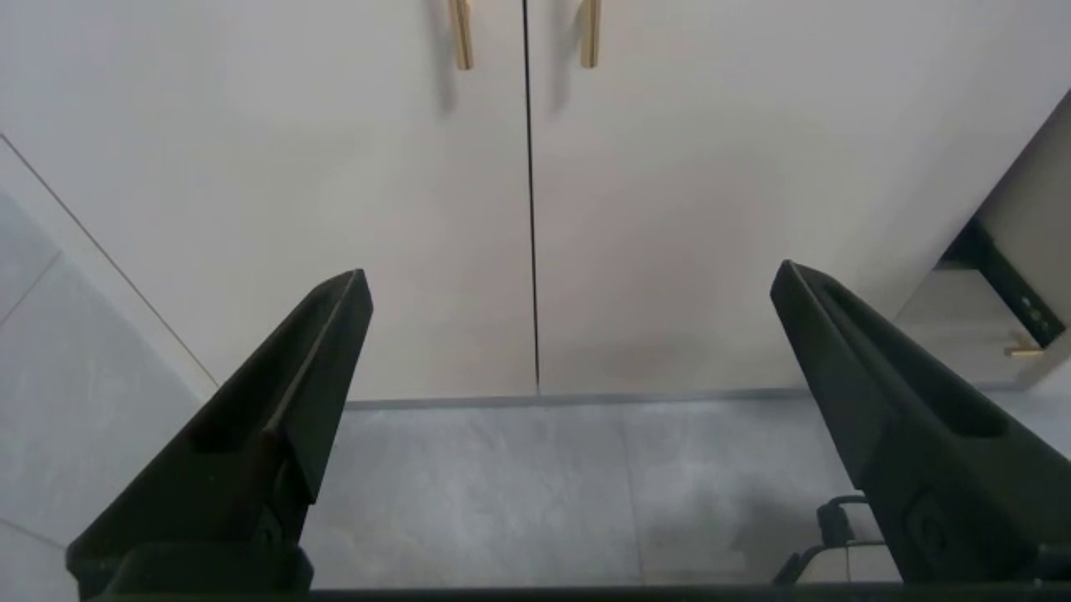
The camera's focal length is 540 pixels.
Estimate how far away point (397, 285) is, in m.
0.516
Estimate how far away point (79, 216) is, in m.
0.441
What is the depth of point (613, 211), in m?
0.461
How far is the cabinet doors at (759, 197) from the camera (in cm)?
47.0
